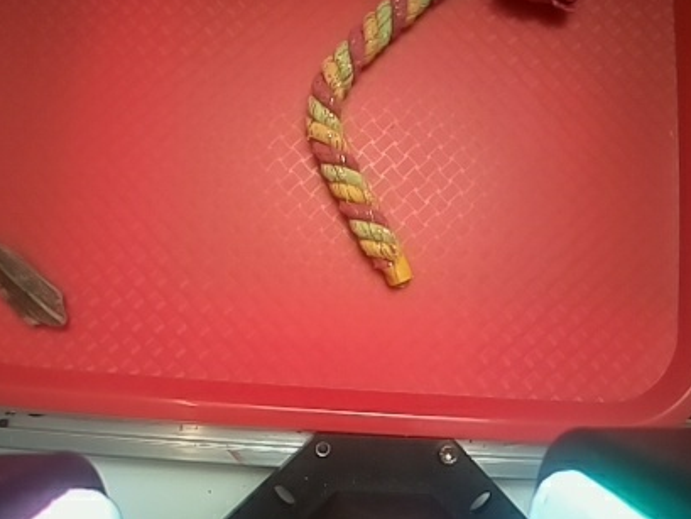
Prompt: What is the direct line distance between the chip at (14,281) and pixel (17,166), in inches? Answer in JSON.
Response: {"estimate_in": 2.5}

Prompt: What is the direct line distance between pixel (156,366) and pixel (686,333), in inches? Answer in JSON.
Response: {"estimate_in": 10.9}

Prompt: What is the direct line distance between pixel (337,382) and pixel (553,247), in inches? Answer in JSON.
Response: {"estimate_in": 5.3}

Prompt: What is the direct line distance between pixel (347,48) and pixel (92,447), in inches? Answer in JSON.
Response: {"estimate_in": 9.8}

Prompt: the camera and pixel (156,366) less than 20 inches apart? Answer in JSON.
Response: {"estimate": true}

